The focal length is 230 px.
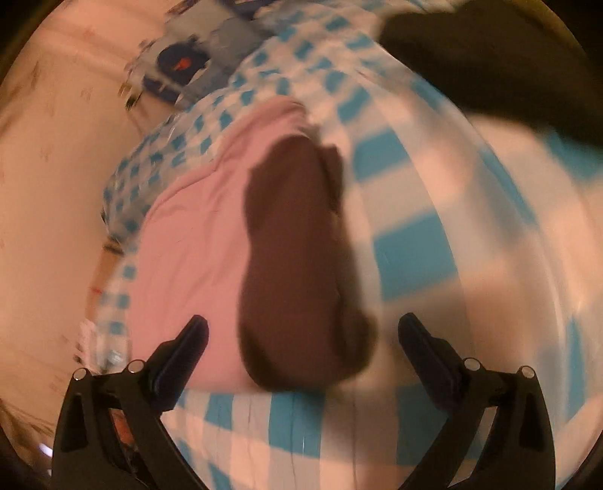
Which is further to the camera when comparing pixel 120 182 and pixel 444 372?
pixel 120 182

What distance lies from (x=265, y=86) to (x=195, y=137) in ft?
1.097

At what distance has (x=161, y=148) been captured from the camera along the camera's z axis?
0.684m

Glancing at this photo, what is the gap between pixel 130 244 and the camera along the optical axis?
2.618 ft

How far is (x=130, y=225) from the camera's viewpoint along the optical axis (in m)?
0.744

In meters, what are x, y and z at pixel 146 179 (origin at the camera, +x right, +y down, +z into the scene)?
(-0.574, -0.266, 0.682)

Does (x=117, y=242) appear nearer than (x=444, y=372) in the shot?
No

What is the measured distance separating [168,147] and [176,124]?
97mm

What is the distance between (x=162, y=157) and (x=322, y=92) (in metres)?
0.650

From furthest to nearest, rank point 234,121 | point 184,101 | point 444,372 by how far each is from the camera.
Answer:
point 184,101 > point 234,121 > point 444,372

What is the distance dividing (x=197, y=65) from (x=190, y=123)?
1.099 feet

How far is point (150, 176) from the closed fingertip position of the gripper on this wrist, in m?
0.843

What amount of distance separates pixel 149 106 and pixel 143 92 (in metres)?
0.091

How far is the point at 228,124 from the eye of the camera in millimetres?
582

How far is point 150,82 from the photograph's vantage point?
2.058 feet

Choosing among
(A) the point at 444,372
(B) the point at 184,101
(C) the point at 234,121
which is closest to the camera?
(A) the point at 444,372

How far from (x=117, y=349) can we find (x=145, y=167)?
66.3 centimetres

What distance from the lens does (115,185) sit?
729 millimetres

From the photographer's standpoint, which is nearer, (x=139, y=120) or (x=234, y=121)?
(x=234, y=121)

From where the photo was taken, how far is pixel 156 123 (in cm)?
95.3

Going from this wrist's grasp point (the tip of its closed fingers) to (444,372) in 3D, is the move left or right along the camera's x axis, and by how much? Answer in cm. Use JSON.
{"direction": "right", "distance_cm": 5.2}

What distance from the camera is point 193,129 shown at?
675 millimetres

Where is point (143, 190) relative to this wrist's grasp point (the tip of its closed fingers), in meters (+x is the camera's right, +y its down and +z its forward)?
(-0.578, -0.260, 0.549)

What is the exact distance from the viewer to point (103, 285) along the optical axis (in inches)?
27.90

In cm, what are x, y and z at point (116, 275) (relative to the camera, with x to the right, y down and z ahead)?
(-72.2, 9.1, 68.6)

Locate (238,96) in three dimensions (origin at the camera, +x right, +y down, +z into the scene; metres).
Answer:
(-0.187, -0.463, 0.556)
